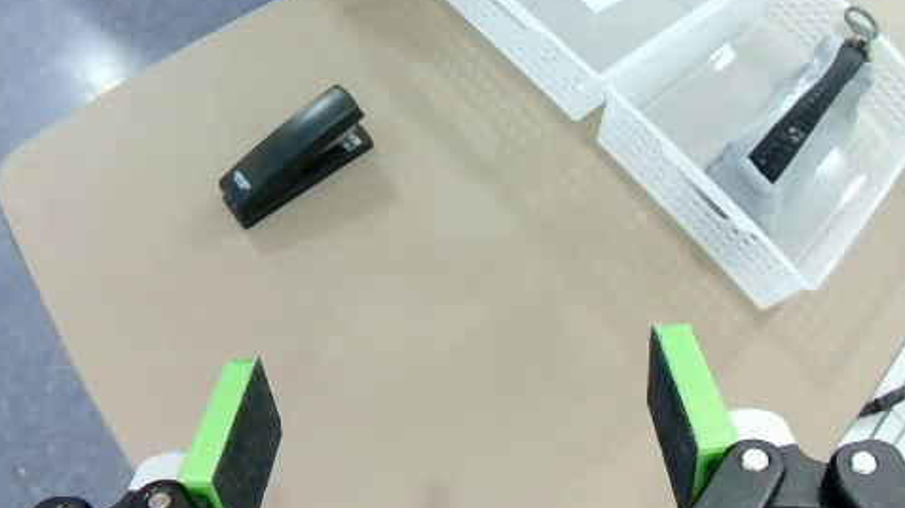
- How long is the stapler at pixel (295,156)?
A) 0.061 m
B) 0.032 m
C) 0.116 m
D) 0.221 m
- C) 0.116 m
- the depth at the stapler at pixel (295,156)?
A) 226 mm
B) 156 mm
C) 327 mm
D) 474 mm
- D) 474 mm
